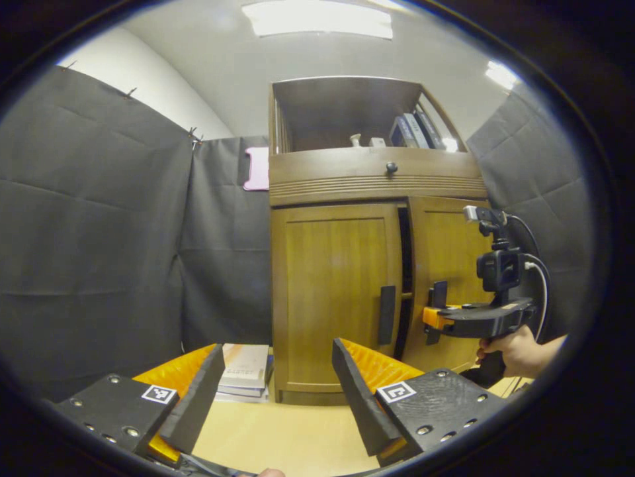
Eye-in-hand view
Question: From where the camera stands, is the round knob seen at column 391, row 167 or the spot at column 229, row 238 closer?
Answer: The round knob seen at column 391, row 167.

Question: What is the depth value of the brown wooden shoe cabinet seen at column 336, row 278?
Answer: 0.357m.

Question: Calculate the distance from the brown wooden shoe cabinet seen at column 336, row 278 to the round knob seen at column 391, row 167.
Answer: 0.259m.

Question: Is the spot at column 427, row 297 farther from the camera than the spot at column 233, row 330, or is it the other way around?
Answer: The spot at column 233, row 330.

